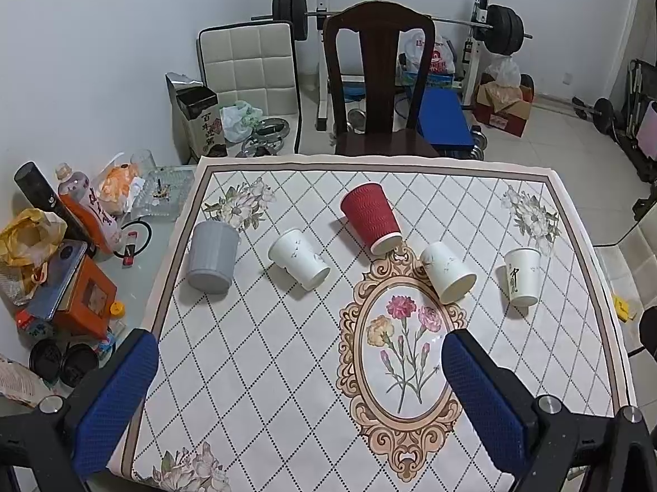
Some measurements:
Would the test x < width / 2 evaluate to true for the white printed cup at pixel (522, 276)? no
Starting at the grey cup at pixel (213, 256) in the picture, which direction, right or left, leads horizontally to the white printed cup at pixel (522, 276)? right
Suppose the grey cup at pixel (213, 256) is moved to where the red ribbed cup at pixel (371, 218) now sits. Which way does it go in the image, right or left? right
